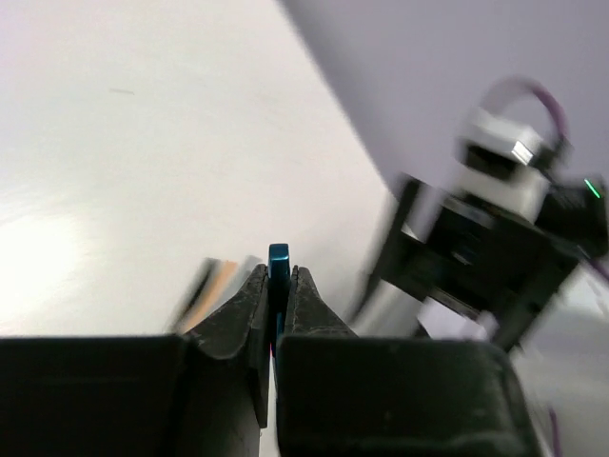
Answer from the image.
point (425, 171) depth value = 75.0 centimeters.
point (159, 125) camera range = 47.6 centimeters.
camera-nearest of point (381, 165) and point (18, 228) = Point (18, 228).
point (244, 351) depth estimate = 6.9 centimeters.
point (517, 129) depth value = 22.8 centimeters.
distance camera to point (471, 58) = 61.0 centimeters.
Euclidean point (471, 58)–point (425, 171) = 21.8 centimeters.
